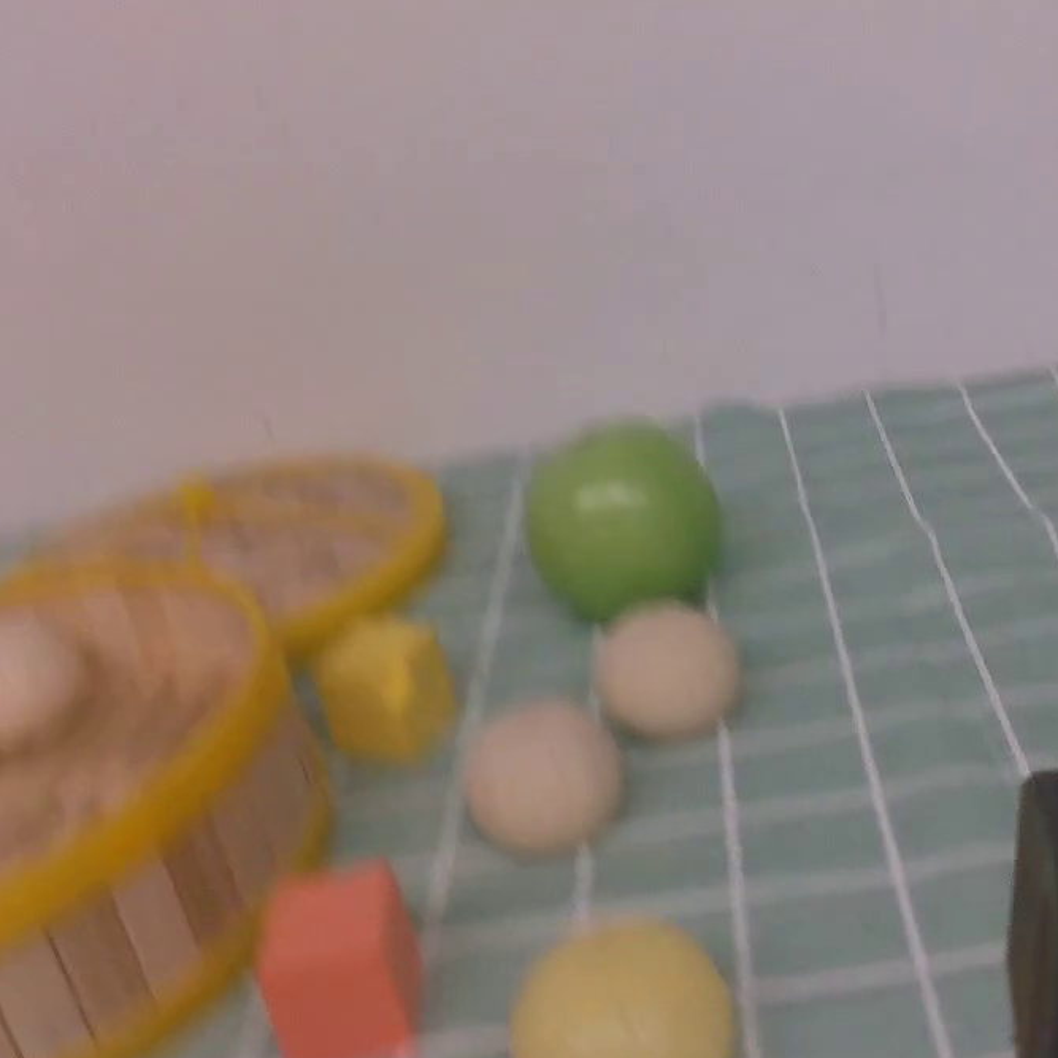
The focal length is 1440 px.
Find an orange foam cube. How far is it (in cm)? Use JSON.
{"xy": [340, 950], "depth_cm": 39.1}
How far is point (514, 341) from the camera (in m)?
0.78
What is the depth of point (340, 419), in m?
0.81
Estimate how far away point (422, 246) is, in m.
0.76
